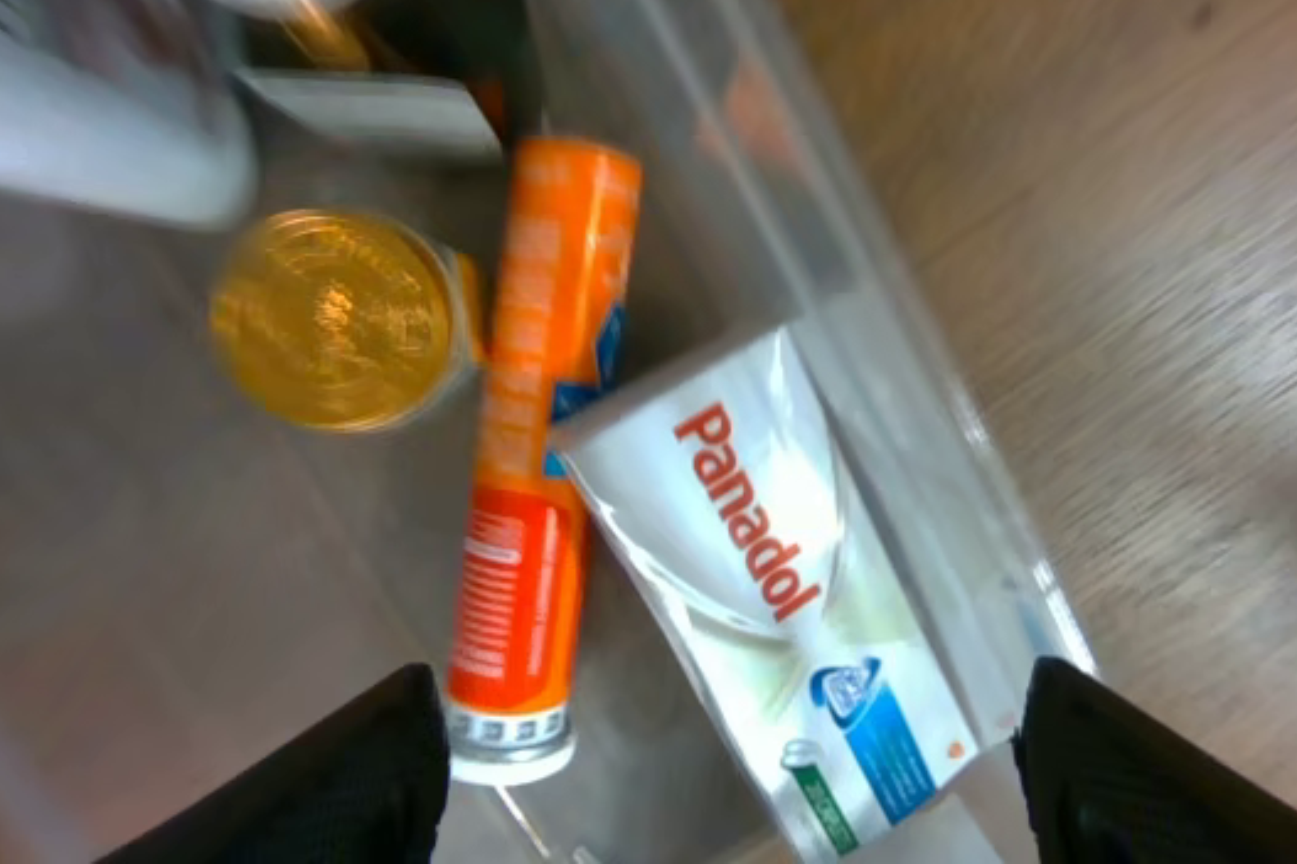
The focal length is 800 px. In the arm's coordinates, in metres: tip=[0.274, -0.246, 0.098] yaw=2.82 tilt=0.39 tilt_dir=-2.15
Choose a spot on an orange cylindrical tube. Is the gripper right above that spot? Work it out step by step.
Orange cylindrical tube: pixel (577, 178)
Going straight down, the gripper lands at: (702, 560)
Error right in the image ≈ -0.026 m
Error up in the image ≈ 0.078 m
Image right, in the arm's axes = (cos(yaw), sin(yaw)) = (cos(2.82), sin(2.82)) = (-0.949, 0.316)
Image up, in the arm's axes = (-sin(yaw), cos(yaw)) = (-0.316, -0.949)
Move = error right * image right + error up * image up = -0.026 * (-0.949, 0.316) + 0.078 * (-0.316, -0.949) = (0.000, -0.082) m
Target = tip + move = (0.274, -0.246) + (0.000, -0.082) = (0.274, -0.328) m
Distance to move = sqrt(0.000^2 + (-0.082)^2) = 0.082 m
Lined up (within 0.02 m)? 0.082 >= 0.02, so no
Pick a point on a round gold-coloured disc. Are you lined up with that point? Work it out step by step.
Round gold-coloured disc: pixel (331, 321)
Going straight down, the gripper lands at: (702, 560)
Error right in the image ≈ -0.066 m
Error up in the image ≈ 0.046 m
Image right, in the arm's axes = (cos(yaw), sin(yaw)) = (cos(2.82), sin(2.82)) = (-0.949, 0.316)
Image up, in the arm's axes = (-sin(yaw), cos(yaw)) = (-0.316, -0.949)
Move = error right * image right + error up * image up = -0.066 * (-0.949, 0.316) + 0.046 * (-0.316, -0.949) = (0.048, -0.065) m
Target = tip + move = (0.274, -0.246) + (0.048, -0.065) = (0.322, -0.311) m
Distance to move = sqrt(0.048^2 + (-0.065)^2) = 0.081 m
Lined up (within 0.02 m)? 0.081 >= 0.02, so no
